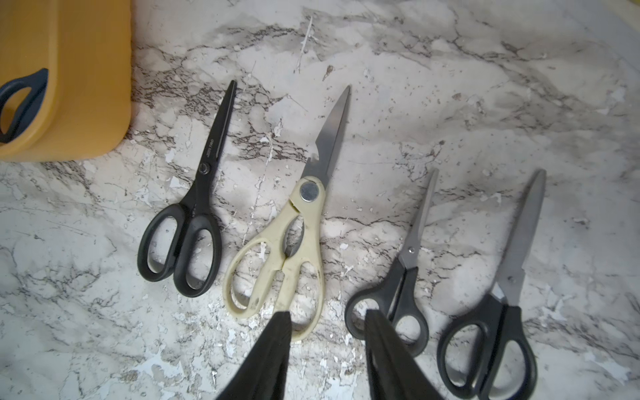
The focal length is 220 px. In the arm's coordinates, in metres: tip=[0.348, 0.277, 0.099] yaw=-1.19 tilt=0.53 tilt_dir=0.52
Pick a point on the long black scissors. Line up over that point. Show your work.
Long black scissors: pixel (392, 293)
Going straight down, the gripper lands at: (331, 271)
Error right in the picture ≈ 0.047 m
Error up in the picture ≈ -0.012 m
Picture right, in the arm's axes = (cos(yaw), sin(yaw)) = (cos(-1.19), sin(-1.19)) = (0.372, -0.928)
Picture up, in the arm's axes = (-sin(yaw), cos(yaw)) = (0.928, 0.372)
Move = error right × picture right + error up × picture up = 0.047 × (0.372, -0.928) + (-0.012) × (0.928, 0.372) = (0.006, -0.048) m
New position = tip + move = (0.348, 0.277) + (0.006, -0.048) = (0.354, 0.229) m
Length of the move = √(0.006² + (-0.048)²) = 0.048 m
Lined up already (within 0.02 m)? 0.048 ≥ 0.02, so no
